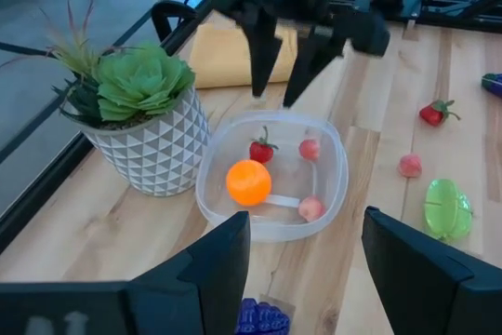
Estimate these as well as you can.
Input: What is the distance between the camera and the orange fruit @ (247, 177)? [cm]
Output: Its depth is about 34.4cm.
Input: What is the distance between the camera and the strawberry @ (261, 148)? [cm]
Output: Its depth is about 38.7cm.
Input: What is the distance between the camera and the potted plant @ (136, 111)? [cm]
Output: Its depth is about 29.7cm.
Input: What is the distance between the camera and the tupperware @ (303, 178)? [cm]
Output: Its depth is about 39.7cm.
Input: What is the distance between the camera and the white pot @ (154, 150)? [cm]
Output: Its depth is about 32.3cm.
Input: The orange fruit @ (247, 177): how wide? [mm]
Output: The orange fruit @ (247, 177): about 51mm.
